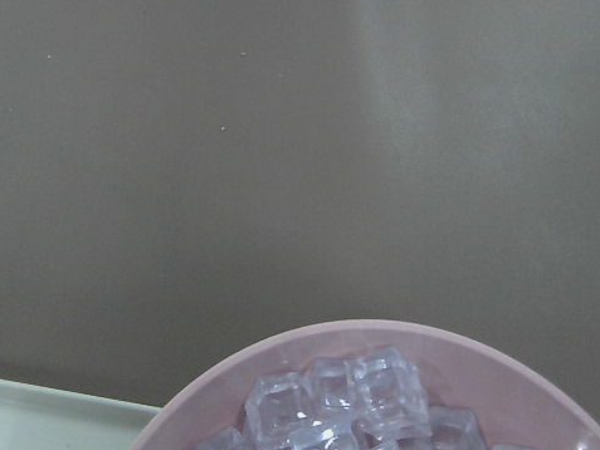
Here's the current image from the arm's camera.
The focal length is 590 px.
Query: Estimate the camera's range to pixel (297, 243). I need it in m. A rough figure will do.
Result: 0.33
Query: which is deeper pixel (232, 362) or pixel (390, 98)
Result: pixel (390, 98)
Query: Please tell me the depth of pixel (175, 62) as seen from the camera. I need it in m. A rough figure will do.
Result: 0.37
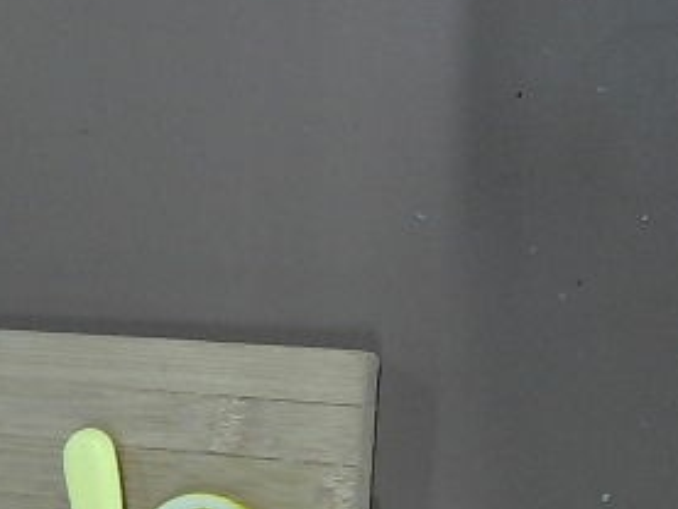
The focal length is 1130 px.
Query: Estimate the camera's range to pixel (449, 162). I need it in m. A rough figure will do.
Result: 0.44
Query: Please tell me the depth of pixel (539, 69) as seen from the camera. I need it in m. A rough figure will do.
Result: 0.43
